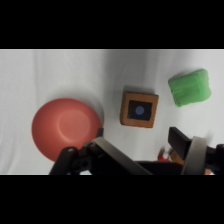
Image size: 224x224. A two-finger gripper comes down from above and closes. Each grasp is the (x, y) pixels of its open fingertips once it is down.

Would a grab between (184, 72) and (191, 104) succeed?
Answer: Yes

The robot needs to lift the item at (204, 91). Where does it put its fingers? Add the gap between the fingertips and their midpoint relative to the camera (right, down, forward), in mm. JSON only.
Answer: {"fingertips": [[188, 70], [193, 103]], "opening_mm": 89, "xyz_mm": [206, -68, 317]}

